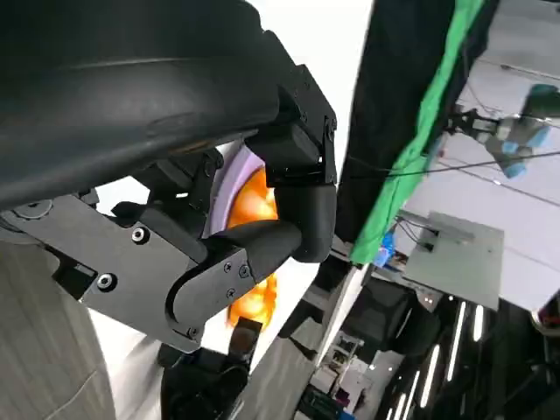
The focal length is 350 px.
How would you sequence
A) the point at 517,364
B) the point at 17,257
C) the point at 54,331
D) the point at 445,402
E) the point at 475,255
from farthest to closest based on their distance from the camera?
1. the point at 445,402
2. the point at 517,364
3. the point at 475,255
4. the point at 54,331
5. the point at 17,257

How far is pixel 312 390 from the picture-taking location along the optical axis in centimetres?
494.5

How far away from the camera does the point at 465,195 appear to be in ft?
6.705

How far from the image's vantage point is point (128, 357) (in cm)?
31.8

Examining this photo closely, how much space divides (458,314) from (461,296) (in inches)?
173.70

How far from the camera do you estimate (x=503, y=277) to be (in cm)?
215.5

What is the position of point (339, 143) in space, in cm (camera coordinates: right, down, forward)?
(10.7, -13.1, 66.8)

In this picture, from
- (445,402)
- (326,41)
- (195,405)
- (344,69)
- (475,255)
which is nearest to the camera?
(195,405)

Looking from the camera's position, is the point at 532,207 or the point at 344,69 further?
the point at 532,207

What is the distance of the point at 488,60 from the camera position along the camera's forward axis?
64.76 inches

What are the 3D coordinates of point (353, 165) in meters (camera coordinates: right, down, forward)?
(0.189, -0.126, 0.955)

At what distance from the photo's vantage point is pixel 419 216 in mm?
1502

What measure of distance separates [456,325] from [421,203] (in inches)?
146.75

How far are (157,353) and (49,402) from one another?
1252 millimetres

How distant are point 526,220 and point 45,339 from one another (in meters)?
2.335

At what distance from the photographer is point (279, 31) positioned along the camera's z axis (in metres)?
0.328

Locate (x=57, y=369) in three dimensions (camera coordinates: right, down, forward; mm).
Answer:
(-806, 564, 1208)

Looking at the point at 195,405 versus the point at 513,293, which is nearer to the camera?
the point at 195,405

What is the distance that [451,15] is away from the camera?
69.7 cm

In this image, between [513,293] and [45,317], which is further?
[513,293]

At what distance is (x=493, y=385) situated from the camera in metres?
3.851

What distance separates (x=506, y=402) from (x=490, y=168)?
10.619 ft

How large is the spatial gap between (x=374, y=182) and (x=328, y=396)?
4.807m
